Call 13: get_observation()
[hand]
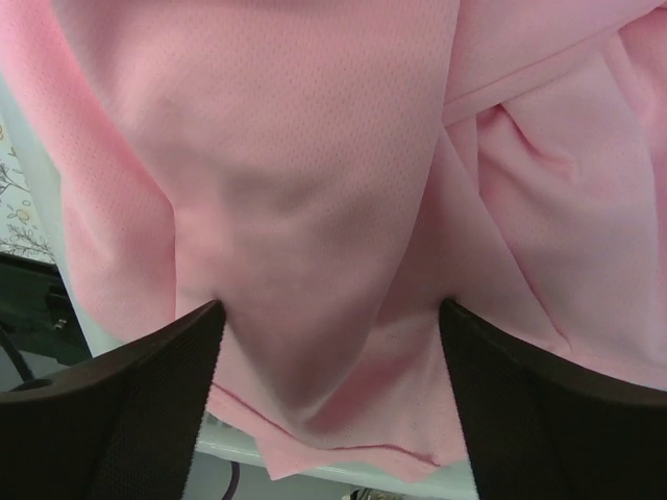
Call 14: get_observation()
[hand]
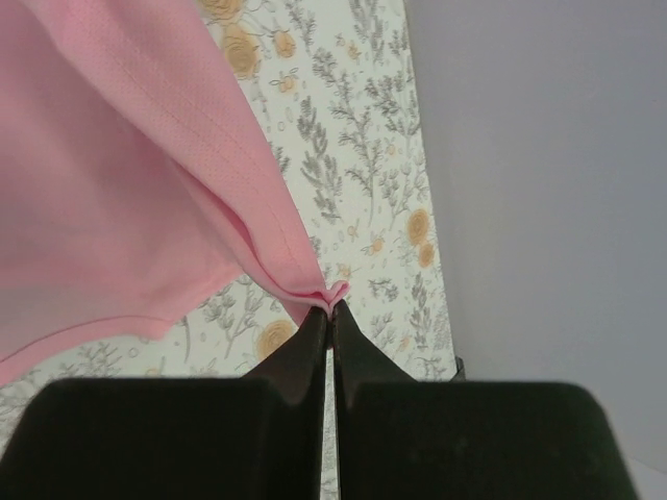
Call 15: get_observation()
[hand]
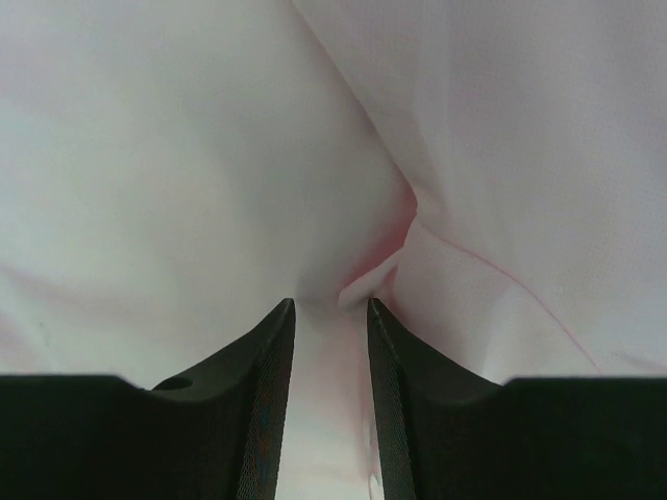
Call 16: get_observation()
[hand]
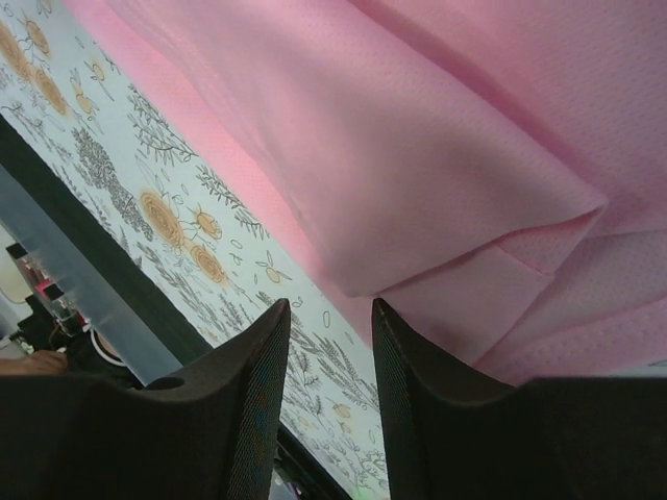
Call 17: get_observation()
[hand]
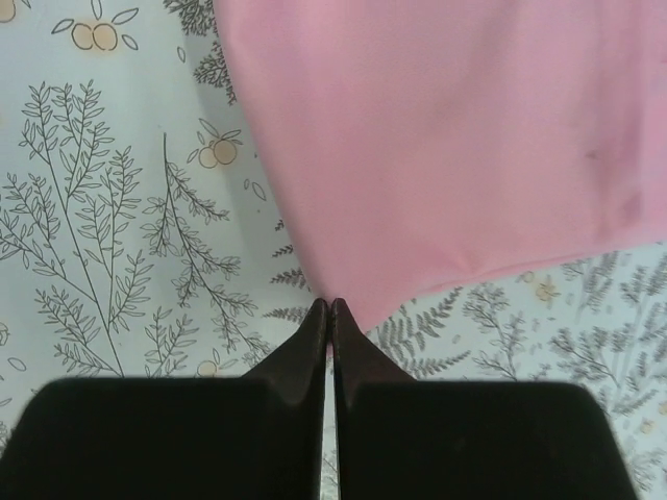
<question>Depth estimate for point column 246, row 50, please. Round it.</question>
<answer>About 16 centimeters.</answer>
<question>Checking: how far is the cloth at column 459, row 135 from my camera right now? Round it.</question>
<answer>18 centimeters or so.</answer>
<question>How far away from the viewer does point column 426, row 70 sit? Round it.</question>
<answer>It's about 17 centimeters away.</answer>
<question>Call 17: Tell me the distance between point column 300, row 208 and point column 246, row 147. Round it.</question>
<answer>I get 3 centimeters.</answer>
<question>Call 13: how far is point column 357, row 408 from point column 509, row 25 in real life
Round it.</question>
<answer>They're about 15 centimeters apart.</answer>
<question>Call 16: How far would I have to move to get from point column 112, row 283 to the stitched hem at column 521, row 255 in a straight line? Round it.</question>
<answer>Best guess: 46 centimeters.</answer>
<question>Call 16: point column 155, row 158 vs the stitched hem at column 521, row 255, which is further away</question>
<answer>I think point column 155, row 158.</answer>
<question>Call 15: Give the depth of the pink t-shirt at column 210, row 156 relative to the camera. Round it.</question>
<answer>Estimated at 14 centimeters.</answer>
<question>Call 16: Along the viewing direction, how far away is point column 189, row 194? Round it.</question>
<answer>Its depth is about 21 centimeters.</answer>
